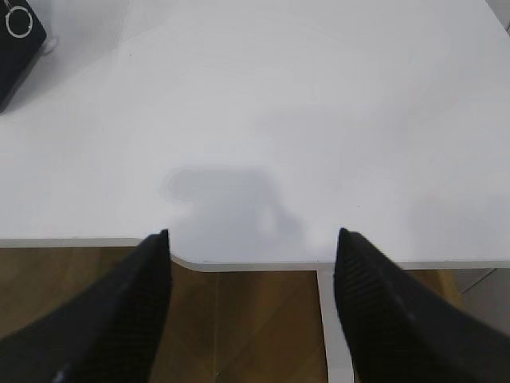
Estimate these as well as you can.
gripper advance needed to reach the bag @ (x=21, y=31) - 13.6 in
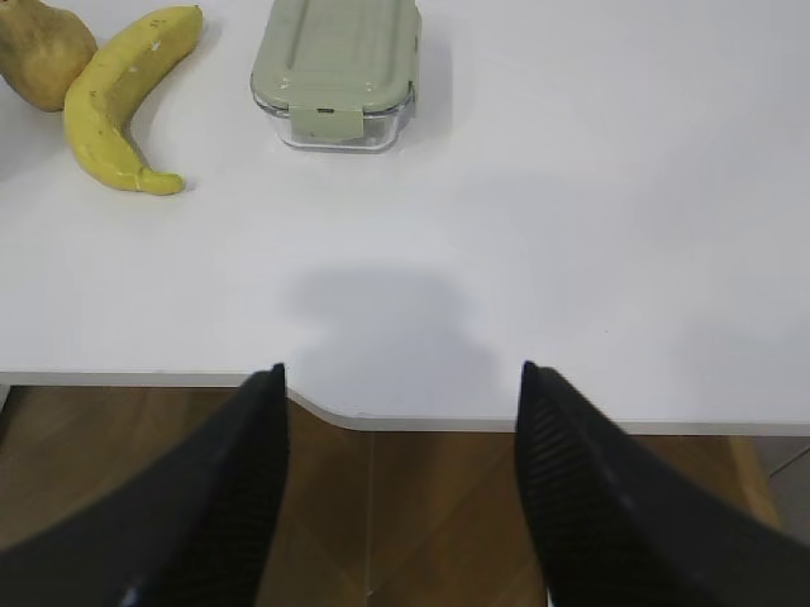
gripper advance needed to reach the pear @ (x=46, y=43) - 13.9 in
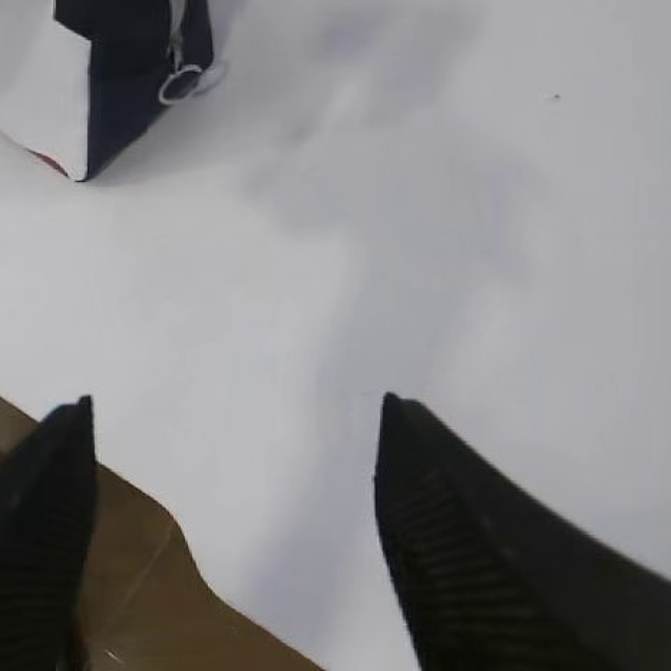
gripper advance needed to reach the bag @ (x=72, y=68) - 12.1 in
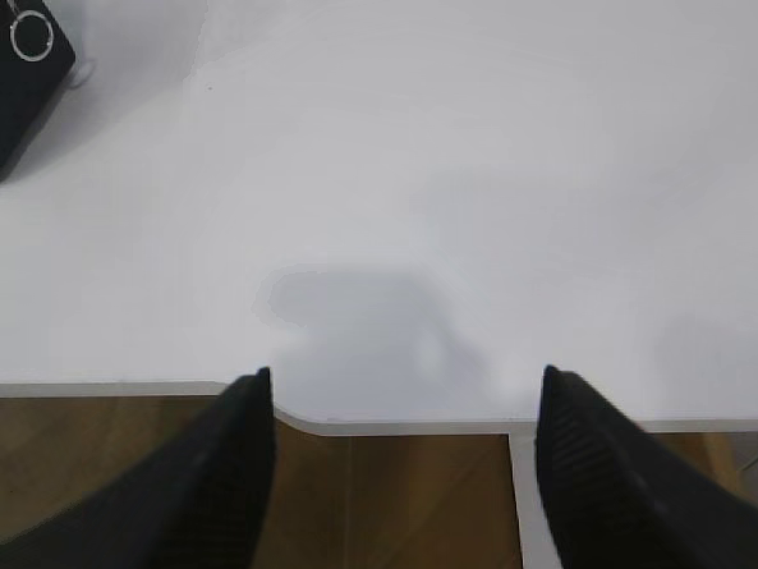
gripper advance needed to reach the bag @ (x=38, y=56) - 13.7 in
